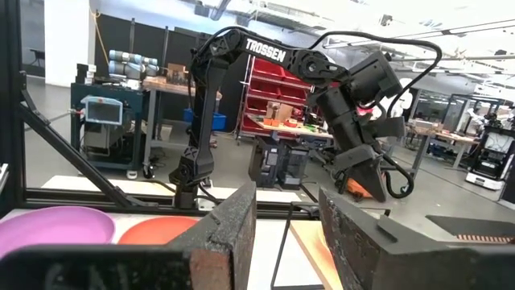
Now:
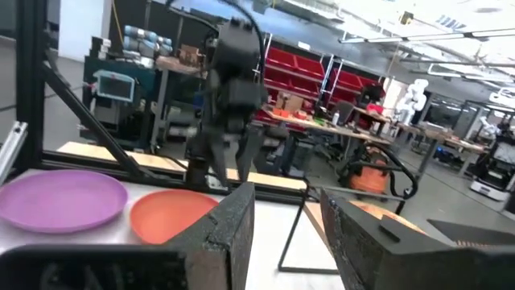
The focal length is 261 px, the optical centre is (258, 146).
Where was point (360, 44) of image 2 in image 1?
[344, 48]
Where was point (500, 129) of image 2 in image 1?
[488, 119]
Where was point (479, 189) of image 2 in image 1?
[474, 180]
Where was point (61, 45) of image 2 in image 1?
[47, 73]
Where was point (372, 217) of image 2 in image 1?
on the gripper
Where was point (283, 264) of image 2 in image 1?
[275, 283]
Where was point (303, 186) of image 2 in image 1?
[294, 198]
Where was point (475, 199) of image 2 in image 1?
[471, 190]
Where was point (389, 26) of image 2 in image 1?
[370, 29]
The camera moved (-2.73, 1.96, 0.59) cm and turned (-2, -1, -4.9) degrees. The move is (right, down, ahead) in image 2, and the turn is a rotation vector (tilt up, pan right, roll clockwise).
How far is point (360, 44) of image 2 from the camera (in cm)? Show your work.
Same point in image 1: (344, 48)
Lens distortion: small
Corrected for the turn = (344, 48) rotated by (2, 1, 4.9) degrees = (359, 45)
Disparity in x = 359 - 360 = -1 px, too small to triangulate
Depth ~ 487.9 cm
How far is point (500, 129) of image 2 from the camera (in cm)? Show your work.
Same point in image 1: (488, 119)
Lens distortion: small
Corrected for the turn = (488, 119) rotated by (2, 1, 4.9) degrees = (499, 130)
Disparity in x = 499 - 500 = -1 px, too small to triangulate
Depth ~ 465.6 cm
